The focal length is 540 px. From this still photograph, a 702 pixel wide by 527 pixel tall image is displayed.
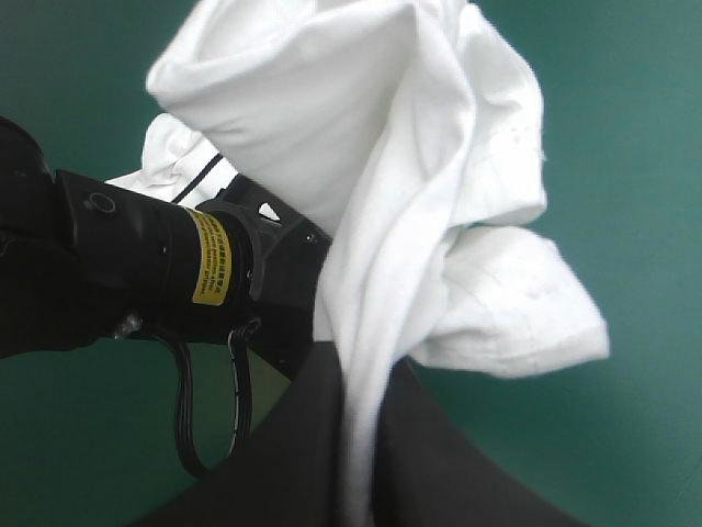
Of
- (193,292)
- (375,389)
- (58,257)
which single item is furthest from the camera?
(193,292)

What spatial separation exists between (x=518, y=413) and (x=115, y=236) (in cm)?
23.1

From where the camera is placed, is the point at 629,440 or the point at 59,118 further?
the point at 59,118

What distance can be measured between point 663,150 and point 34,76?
60.7 centimetres

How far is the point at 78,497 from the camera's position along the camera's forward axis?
408mm

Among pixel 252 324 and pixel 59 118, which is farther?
pixel 59 118

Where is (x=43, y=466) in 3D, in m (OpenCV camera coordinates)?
(-0.242, 0.180, 0.432)

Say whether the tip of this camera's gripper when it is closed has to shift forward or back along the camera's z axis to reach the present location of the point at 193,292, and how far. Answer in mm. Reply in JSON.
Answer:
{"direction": "forward", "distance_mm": 99}

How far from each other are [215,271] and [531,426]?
19.4 cm

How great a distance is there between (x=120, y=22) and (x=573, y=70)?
1.474 feet

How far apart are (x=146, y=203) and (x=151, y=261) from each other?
0.081ft

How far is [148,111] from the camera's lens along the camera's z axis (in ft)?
1.651

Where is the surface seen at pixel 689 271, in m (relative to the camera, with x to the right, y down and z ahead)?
(0.182, 0.018, 0.293)

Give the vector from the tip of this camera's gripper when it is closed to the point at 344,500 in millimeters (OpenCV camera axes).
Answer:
(-2, 14, -27)

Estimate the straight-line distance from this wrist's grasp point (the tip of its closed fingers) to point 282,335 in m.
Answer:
0.140

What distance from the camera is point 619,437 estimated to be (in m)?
0.283

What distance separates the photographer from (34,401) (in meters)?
0.458

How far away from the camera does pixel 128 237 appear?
0.654ft

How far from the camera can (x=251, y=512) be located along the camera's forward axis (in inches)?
2.39

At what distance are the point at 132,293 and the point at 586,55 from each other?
30.9 centimetres

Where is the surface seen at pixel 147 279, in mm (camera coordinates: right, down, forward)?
(-76, 16, 204)

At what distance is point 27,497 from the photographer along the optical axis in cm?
42.8

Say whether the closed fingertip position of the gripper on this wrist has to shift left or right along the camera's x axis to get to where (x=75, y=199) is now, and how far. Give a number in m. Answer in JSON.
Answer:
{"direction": "left", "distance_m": 0.095}

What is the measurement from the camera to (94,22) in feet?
1.906

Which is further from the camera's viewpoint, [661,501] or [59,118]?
[59,118]

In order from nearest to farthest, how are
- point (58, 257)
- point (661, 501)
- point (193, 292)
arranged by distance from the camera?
1. point (58, 257)
2. point (193, 292)
3. point (661, 501)

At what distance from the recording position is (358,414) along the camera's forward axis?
0.315 feet
